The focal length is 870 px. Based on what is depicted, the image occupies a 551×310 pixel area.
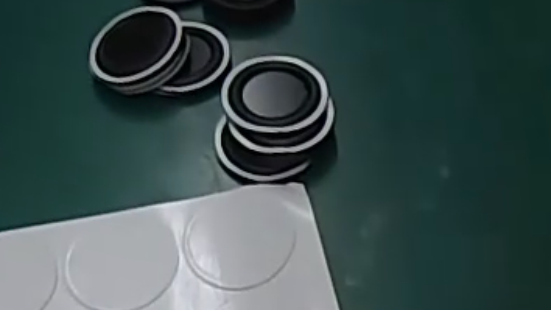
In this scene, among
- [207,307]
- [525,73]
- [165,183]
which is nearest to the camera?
[207,307]

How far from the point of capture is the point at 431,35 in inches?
14.30

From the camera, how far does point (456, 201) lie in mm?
312

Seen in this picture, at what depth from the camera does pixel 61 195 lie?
317 mm

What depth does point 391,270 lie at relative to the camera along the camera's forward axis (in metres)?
0.298

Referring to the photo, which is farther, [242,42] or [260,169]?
[242,42]

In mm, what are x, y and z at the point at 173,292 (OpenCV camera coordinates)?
(-34, 46, 293)

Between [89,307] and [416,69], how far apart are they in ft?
0.529

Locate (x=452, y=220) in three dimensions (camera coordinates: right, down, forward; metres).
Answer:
(0.063, 0.023, 0.308)

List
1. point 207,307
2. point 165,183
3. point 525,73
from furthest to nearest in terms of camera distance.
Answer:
point 525,73, point 165,183, point 207,307

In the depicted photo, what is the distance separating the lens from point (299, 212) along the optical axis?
12.18 inches

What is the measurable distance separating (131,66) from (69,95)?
0.100ft

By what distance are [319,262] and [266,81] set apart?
73mm

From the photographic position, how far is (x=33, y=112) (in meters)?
0.343

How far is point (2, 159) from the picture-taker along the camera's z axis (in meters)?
0.328

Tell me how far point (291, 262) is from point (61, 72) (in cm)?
12.7

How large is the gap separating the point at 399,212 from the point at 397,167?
1.9 centimetres

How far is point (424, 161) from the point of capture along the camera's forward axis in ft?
1.059

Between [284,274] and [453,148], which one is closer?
[284,274]

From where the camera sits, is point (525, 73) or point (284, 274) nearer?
point (284, 274)

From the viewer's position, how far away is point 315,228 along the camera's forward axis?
30.6 cm

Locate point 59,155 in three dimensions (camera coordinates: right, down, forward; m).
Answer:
(-0.082, 0.000, 0.330)

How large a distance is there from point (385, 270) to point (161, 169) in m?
0.092
